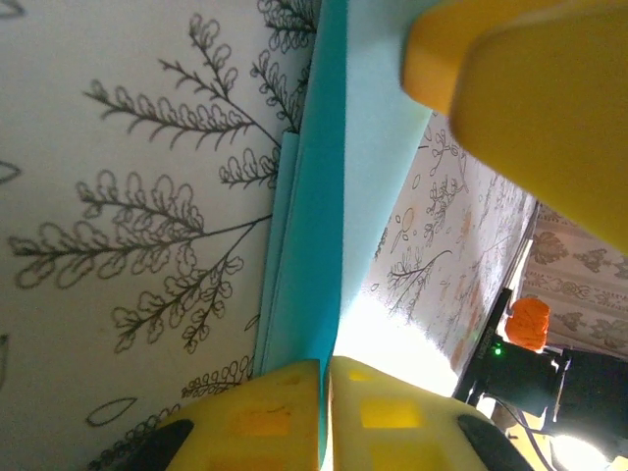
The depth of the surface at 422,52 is 7.7 centimetres.
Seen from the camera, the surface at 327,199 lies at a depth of 7.6 centimetres.
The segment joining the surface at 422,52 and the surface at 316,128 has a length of 2.8 centimetres.
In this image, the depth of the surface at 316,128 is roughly 7.1 centimetres.
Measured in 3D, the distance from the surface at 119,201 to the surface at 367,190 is 5.9 centimetres.
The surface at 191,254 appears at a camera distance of 6.1 centimetres.
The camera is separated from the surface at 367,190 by 9.4 centimetres.
